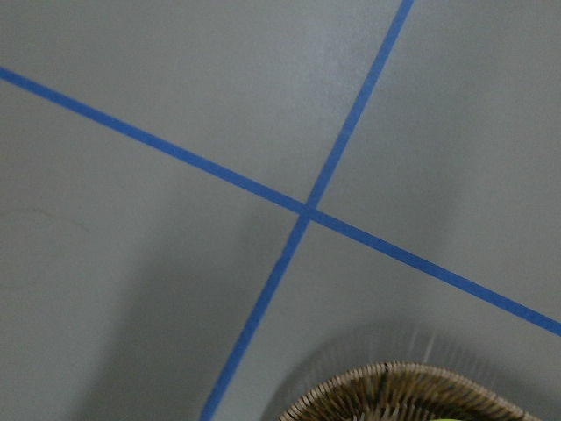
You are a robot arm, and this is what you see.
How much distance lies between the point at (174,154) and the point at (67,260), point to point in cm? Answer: 12.6
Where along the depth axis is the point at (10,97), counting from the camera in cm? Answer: 36.1
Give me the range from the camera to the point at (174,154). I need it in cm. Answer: 35.4
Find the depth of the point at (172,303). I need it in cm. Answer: 33.4
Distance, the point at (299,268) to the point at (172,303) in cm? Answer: 10.9
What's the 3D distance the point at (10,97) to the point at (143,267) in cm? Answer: 19.7
